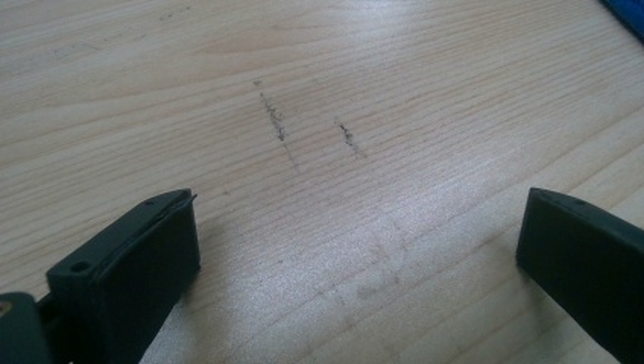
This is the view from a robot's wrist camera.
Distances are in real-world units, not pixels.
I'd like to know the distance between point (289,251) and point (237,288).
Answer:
~1.8 cm.
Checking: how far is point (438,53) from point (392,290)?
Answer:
~9.6 cm.
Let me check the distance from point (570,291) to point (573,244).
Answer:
~1.1 cm.
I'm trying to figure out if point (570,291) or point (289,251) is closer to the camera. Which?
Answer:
Point (570,291).
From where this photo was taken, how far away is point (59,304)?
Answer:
~5.1 cm.
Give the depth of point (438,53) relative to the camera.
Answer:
~13.3 cm.
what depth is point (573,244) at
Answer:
~7.0 cm.
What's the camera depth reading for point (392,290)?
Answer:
~9.3 cm.
